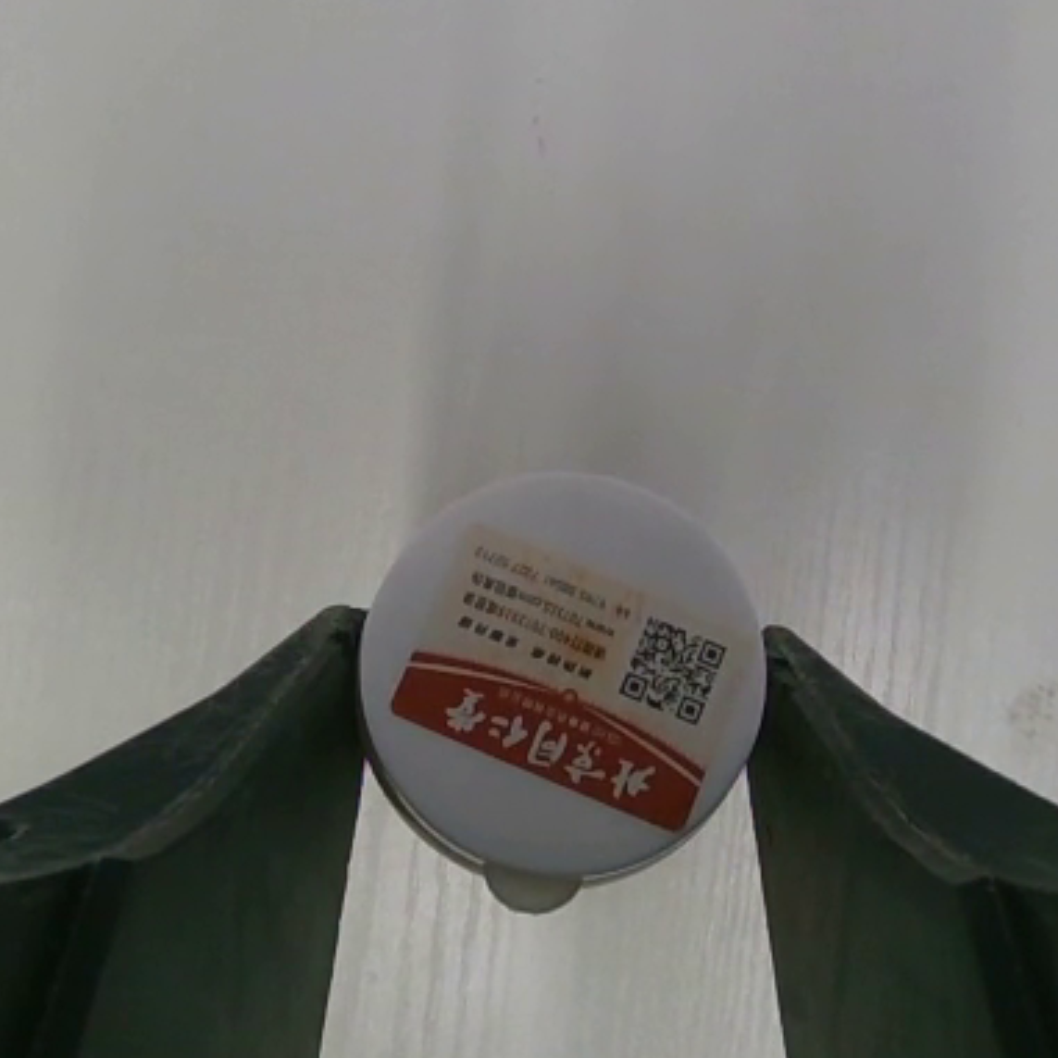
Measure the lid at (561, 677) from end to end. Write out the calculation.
True size ~ 4.7 cm
Endpoints: (420, 819), (705, 534)
Size in the image = sqrt((705 - 420)**2 + (819 - 534)**2) = 403 px
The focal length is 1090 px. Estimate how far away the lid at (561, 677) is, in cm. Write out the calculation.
Distance = focal length * true size / size in the image = 1090 * 4.7 / 403 = 12.7 cm
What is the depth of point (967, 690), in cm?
21.1
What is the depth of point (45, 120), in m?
0.213
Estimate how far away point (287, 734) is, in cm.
11.1
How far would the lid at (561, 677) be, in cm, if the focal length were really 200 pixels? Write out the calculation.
Distance = focal length * true size / size in the image = 200 * 4.7 / 403 = 2.3 cm
